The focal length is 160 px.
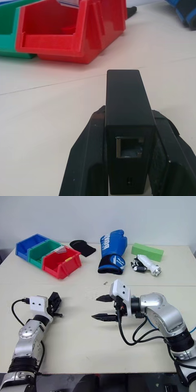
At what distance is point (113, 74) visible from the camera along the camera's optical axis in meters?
0.094

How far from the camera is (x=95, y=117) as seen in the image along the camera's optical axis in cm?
7.5

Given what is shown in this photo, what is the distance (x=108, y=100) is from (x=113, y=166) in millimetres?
29

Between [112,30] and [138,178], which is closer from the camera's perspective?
[138,178]

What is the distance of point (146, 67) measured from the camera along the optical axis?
0.205 m

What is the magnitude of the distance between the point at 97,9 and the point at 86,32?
3.4cm

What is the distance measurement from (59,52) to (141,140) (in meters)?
0.187

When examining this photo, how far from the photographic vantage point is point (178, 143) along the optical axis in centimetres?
5.8

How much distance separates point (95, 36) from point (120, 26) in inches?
3.14

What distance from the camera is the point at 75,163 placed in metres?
0.058

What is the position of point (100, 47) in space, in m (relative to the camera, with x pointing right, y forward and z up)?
(0.004, 0.242, 0.076)

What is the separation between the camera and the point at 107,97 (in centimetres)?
7.7

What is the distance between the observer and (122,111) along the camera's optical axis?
6.7 centimetres

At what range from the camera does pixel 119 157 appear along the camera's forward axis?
6.7 centimetres

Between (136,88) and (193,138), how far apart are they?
68 millimetres

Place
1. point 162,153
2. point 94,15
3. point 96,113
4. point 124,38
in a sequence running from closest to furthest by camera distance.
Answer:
point 162,153, point 96,113, point 94,15, point 124,38

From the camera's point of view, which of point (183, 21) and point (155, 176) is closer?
point (155, 176)

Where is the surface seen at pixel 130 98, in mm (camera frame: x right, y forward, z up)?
(15, 73, 0)

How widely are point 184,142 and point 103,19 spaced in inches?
8.40

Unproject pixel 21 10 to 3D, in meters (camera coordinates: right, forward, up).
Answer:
(-0.114, 0.248, 0.131)

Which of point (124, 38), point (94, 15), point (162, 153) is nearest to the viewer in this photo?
point (162, 153)

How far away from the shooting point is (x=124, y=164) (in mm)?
68
